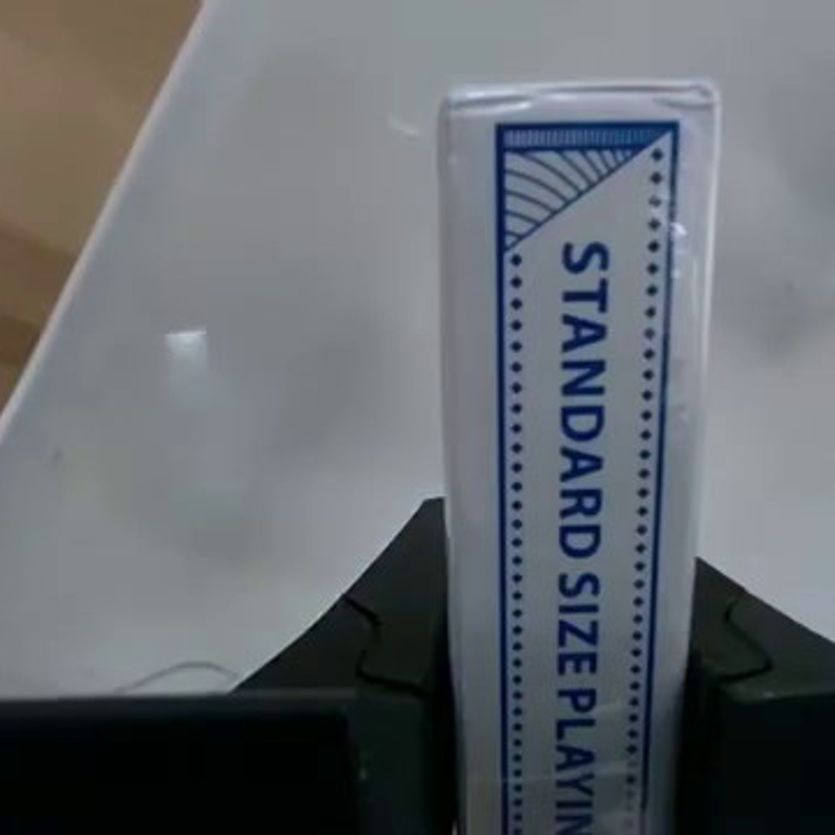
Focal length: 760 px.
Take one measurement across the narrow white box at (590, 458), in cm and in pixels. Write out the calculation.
Actual span ≈ 1.9 cm
Endpoints: (448, 458), (699, 458)
Apparent span = 699 − 448 = 251 px
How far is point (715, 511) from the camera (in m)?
0.182
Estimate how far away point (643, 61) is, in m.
0.144
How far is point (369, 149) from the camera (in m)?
0.140
